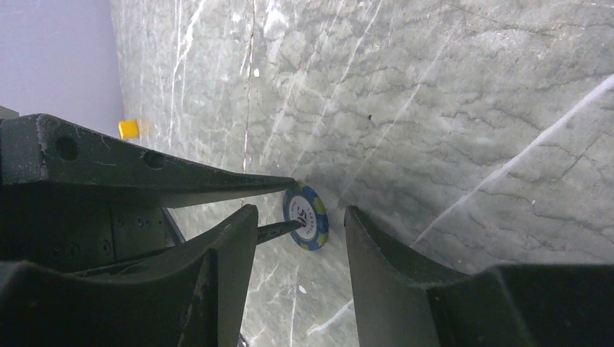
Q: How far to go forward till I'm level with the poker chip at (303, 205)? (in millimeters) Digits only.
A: 21
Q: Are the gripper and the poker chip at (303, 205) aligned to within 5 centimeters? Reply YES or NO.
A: YES
